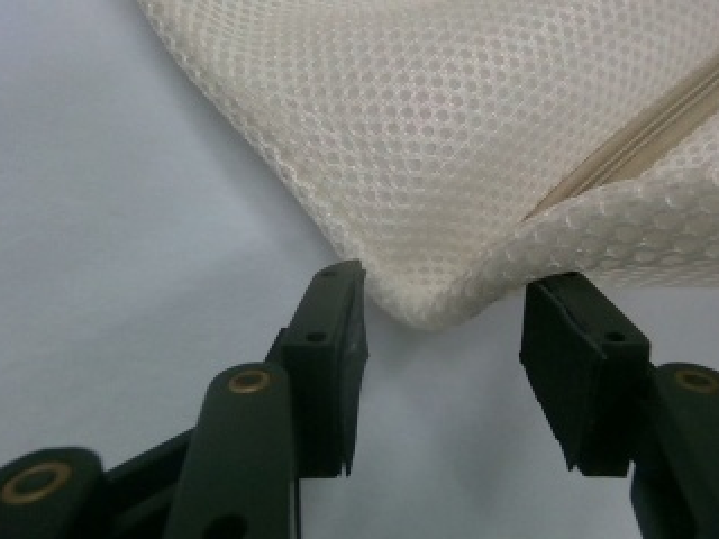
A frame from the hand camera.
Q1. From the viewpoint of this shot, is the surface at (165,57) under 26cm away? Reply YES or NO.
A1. YES

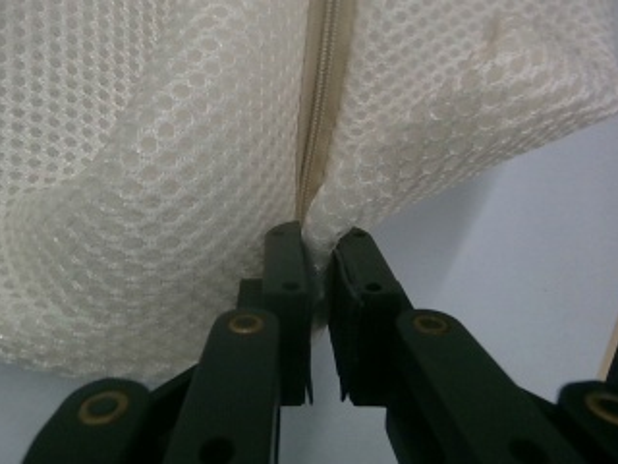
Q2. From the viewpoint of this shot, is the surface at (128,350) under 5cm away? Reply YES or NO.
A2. NO

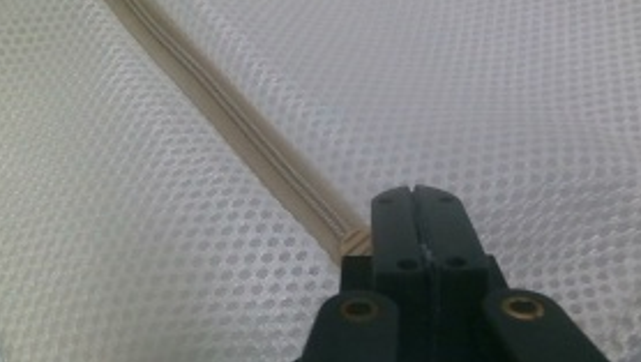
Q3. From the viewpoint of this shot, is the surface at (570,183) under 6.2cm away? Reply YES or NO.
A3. NO

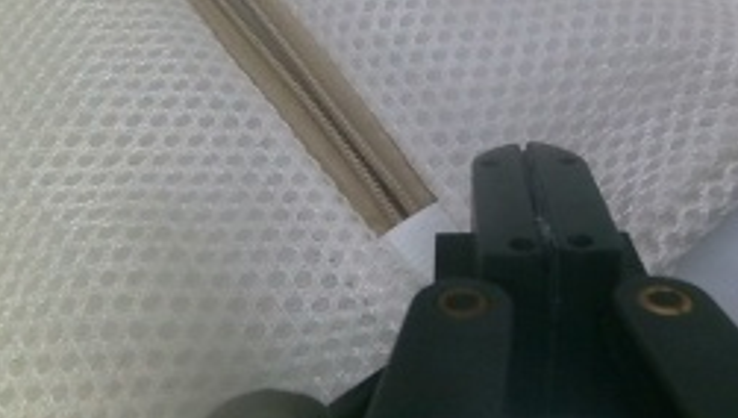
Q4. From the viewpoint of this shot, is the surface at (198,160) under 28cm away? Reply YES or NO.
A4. YES

